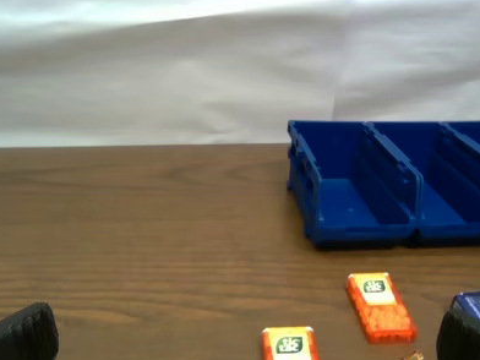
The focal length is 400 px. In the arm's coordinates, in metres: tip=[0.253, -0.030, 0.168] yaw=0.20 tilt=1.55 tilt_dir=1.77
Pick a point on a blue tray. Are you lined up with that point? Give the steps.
Blue tray: pixel (396, 180)
Spot straight below the gripper: below the image
Error right in the image ≈ 0.146 m
Error up in the image ≈ 0.301 m
Image right, in the arm's axes = (cos(yaw), sin(yaw)) = (cos(0.20), sin(0.20)) = (0.980, 0.199)
Image up, in the arm's axes = (-sin(yaw), cos(yaw)) = (-0.199, 0.980)
Move = error right * image right + error up * image up = 0.146 * (0.980, 0.199) + 0.301 * (-0.199, 0.980) = (0.083, 0.324) m
New position = tip + move = (0.253, -0.030) + (0.083, 0.324) = (0.336, 0.294) m
Length of the move = sqrt(0.083^2 + 0.324^2) = 0.334 m
Lined up (within 0.02 m)? 0.334 >= 0.02, so no
